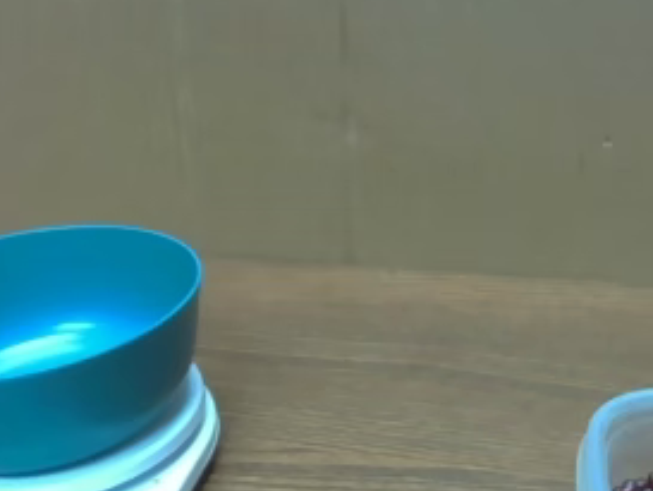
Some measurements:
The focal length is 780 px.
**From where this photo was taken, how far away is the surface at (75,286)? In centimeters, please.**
45.5 cm

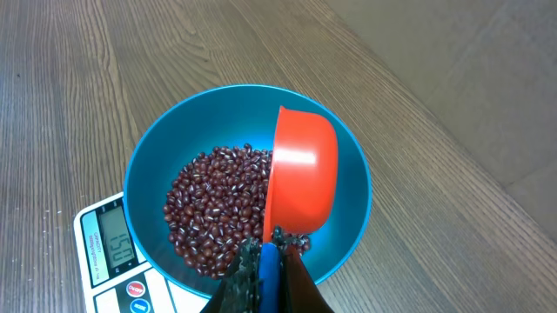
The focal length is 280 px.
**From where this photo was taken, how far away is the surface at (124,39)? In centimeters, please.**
41.5 cm

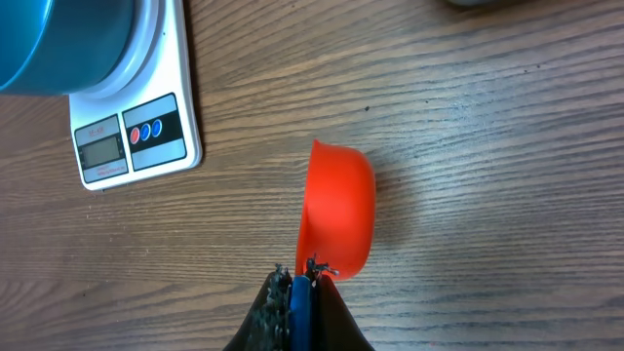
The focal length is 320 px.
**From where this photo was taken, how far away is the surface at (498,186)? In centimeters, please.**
17.9 cm

